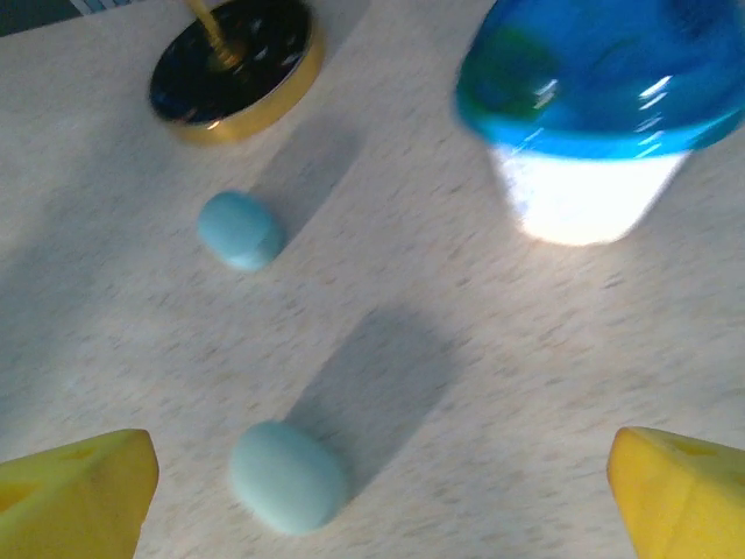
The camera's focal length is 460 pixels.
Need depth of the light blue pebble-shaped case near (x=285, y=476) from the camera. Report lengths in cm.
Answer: 20.8 centimeters
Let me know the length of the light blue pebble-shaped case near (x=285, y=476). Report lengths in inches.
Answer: 2.3 inches
